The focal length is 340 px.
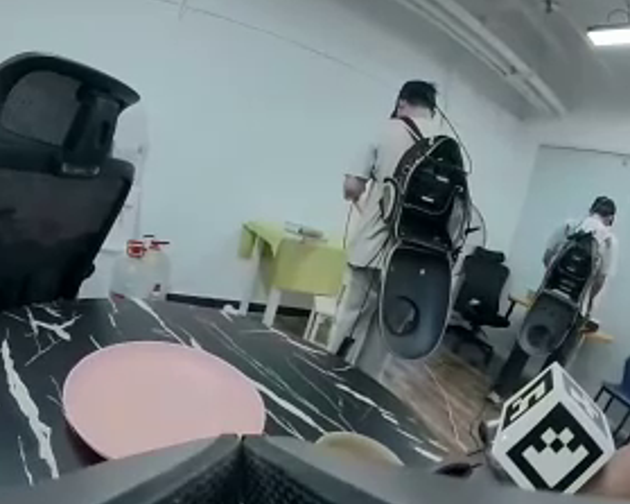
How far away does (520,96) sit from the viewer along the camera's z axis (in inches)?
147.00

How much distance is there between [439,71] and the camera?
3.061 metres

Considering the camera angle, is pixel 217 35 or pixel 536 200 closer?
pixel 217 35

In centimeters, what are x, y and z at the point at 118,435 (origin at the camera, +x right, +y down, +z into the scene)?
(-20.2, 19.7, 29.2)

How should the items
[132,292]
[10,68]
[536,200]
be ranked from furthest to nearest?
[536,200] > [132,292] > [10,68]

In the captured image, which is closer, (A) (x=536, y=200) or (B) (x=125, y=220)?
(B) (x=125, y=220)

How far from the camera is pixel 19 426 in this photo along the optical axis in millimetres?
247

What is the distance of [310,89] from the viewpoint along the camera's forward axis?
2493 mm

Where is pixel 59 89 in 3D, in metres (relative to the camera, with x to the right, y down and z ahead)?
(-0.388, -0.271, 0.418)

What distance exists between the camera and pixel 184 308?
69.6 centimetres

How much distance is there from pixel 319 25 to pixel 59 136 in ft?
8.283

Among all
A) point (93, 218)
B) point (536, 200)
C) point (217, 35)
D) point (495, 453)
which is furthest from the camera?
point (536, 200)

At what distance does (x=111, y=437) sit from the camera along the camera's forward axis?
11.09 inches

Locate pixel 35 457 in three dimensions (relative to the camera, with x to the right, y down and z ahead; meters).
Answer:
(-0.264, 0.203, 0.225)

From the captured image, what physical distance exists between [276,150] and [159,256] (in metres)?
1.157

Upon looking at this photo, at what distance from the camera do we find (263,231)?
2.321m

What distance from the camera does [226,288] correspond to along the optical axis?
8.360 ft

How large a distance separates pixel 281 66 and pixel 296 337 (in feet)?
7.332

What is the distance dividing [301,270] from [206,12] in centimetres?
186.6

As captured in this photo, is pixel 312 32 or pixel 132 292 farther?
pixel 312 32

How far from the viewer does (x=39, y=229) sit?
0.503 metres

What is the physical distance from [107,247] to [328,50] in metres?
2.168

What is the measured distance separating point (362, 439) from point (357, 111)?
107.61 inches
